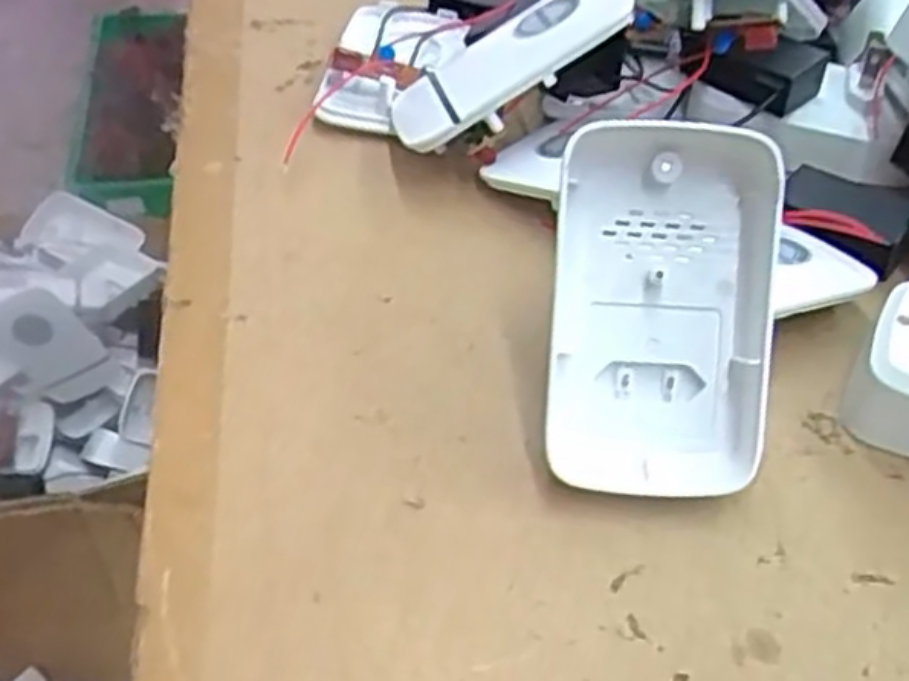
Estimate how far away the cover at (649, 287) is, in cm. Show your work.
Opposite edges: (677, 122), (647, 498)
Physical size ≈ 10.2 cm
Size in the image = √((677 - 647)² + (498 - 122)²) = 377 px
Focal length ≈ 1050 px
Depth = focal length · physical size / size in the image = 1050 · 10.2 / 377 = 28.4 cm
